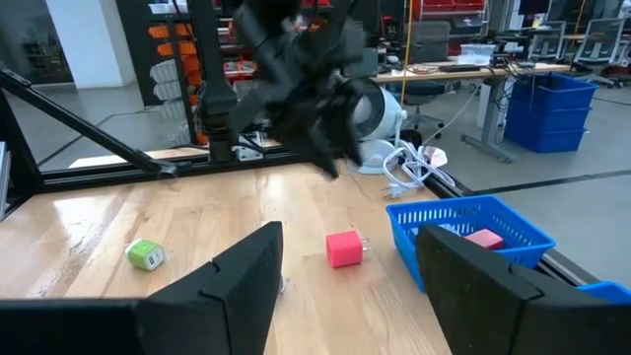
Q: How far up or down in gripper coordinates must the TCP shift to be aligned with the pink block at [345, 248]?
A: 161 millimeters down
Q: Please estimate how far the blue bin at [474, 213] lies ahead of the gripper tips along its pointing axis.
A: 294 millimeters
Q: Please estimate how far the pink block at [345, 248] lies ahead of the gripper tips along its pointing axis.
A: 237 millimeters
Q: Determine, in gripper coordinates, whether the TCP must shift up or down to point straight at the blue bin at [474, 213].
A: down
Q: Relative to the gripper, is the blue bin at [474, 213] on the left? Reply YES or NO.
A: NO
